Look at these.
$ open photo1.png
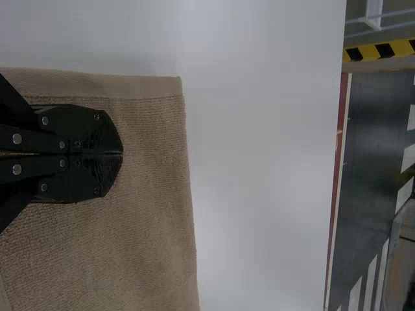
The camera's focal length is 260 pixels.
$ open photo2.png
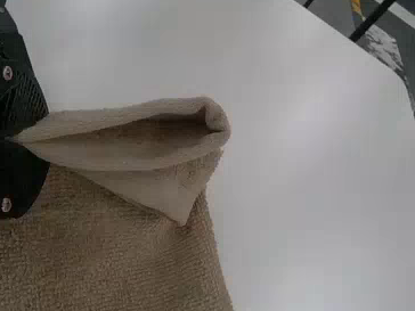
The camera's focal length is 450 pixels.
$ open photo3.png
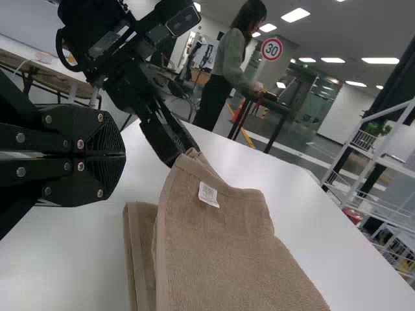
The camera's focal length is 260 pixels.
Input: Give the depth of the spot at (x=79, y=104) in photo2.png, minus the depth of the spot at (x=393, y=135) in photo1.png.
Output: -4156 mm
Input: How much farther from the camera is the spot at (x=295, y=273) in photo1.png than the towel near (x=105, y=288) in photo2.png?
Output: 209 mm
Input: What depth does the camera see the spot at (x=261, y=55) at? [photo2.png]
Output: 587 mm
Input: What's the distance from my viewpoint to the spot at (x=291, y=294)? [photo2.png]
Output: 352 mm
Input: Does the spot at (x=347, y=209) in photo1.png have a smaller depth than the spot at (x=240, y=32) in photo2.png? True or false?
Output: false
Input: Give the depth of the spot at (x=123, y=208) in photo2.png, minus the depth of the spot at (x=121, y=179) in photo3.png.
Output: -99 mm
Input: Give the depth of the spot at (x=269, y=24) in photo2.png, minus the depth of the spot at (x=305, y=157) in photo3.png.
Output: -4952 mm
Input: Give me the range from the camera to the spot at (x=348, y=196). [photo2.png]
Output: 481 mm
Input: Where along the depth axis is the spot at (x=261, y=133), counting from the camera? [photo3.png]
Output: 5621 mm
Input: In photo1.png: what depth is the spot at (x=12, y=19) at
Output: 154 mm
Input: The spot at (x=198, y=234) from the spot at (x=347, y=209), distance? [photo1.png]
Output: 3523 mm
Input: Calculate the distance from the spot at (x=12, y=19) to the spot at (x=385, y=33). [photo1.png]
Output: 2168 mm
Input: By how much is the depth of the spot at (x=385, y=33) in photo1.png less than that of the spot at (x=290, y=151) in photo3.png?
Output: 3927 mm
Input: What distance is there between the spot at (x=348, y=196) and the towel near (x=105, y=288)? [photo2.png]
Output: 303 mm
